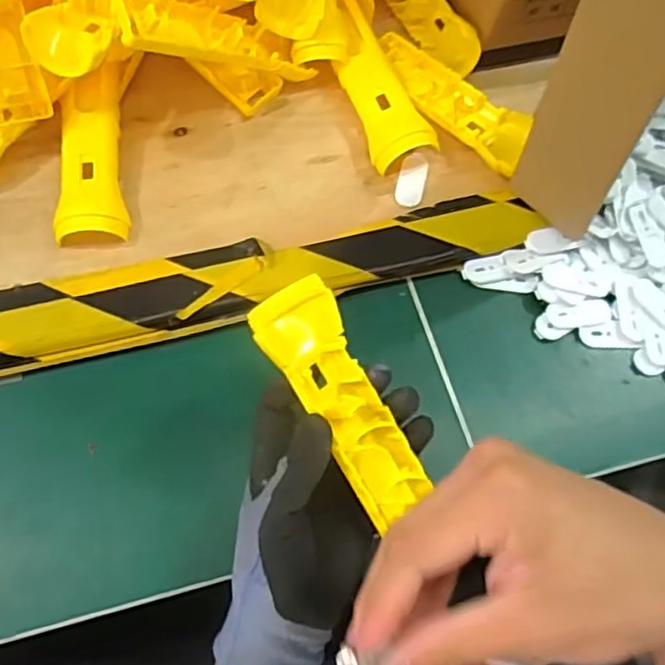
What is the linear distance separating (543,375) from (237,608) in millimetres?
249

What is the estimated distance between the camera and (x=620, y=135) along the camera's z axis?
366mm

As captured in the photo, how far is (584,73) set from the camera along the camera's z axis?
0.358 metres

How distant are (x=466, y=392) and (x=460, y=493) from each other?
0.203 m

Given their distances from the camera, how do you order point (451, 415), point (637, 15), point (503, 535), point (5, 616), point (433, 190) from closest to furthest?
point (503, 535) → point (637, 15) → point (5, 616) → point (451, 415) → point (433, 190)

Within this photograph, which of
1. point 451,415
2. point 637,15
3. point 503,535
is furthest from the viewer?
point 451,415

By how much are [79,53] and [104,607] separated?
1.163 feet

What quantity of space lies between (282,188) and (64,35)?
18.0 cm

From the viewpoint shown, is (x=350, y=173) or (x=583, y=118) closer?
(x=583, y=118)

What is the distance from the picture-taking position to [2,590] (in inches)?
14.24

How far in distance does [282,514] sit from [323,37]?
352mm

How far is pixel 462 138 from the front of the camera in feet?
1.570

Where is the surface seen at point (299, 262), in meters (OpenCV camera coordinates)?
(-0.024, -0.050, 0.438)

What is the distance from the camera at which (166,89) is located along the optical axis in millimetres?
493

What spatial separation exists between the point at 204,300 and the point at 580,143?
0.858ft

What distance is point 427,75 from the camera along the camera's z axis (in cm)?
50.2

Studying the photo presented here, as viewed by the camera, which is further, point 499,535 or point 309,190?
point 309,190

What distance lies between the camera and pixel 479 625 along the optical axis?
0.786ft

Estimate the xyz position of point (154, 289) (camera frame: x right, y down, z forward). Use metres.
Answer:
(-0.123, -0.030, 0.424)

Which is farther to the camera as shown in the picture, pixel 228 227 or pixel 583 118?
pixel 228 227

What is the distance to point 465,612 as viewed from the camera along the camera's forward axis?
0.242 metres

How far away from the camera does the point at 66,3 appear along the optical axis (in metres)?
0.401

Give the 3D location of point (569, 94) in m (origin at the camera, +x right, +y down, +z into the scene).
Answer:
(0.141, -0.142, 0.375)
